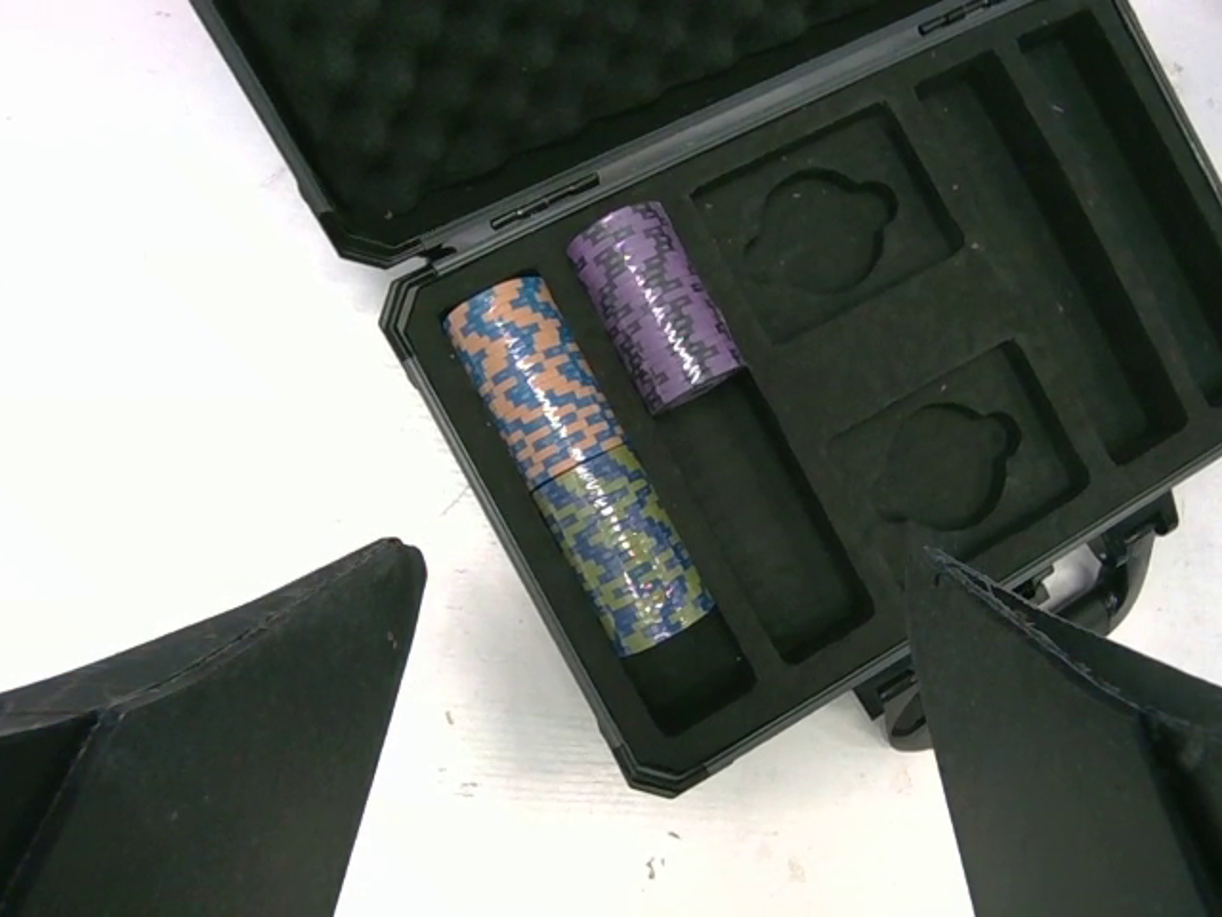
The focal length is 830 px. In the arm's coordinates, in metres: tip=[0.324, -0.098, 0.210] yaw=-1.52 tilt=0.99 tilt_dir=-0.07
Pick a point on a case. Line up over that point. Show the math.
Case: pixel (925, 170)
Going straight down, the gripper lands at: (603, 556)
Offset right in the image ≈ 0.125 m
Offset up in the image ≈ 0.152 m
Image right, in the arm's axes = (cos(yaw), sin(yaw)) = (cos(-1.52), sin(-1.52)) = (0.051, -0.999)
Image up, in the arm's axes = (-sin(yaw), cos(yaw)) = (0.999, 0.051)
Move = offset right × image right + offset up × image up = 0.125 × (0.051, -0.999) + 0.152 × (0.999, 0.051) = (0.158, -0.117) m
Goal = tip + move = (0.324, -0.098) + (0.158, -0.117) = (0.482, -0.215) m
Distance to move = √(0.158² + (-0.117)²) = 0.197 m
Already lined up (within 0.02 m)? 0.197 ≥ 0.02, so no
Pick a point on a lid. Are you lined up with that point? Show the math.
Lid: pixel (436, 104)
Going straight down, the gripper lands at: (603, 556)
Offset right in the image ≈ -0.061 m
Offset up in the image ≈ 0.155 m
Image right, in the arm's axes = (cos(yaw), sin(yaw)) = (cos(-1.52), sin(-1.52)) = (0.051, -0.999)
Image up, in the arm's axes = (-sin(yaw), cos(yaw)) = (0.999, 0.051)
Move = offset right × image right + offset up × image up = -0.061 × (0.051, -0.999) + 0.155 × (0.999, 0.051) = (0.152, 0.069) m
Goal = tip + move = (0.324, -0.098) + (0.152, 0.069) = (0.476, -0.029) m
Distance to move = √(0.152² + 0.069²) = 0.167 m
Lined up (within 0.02 m)? 0.167 ≥ 0.02, so no
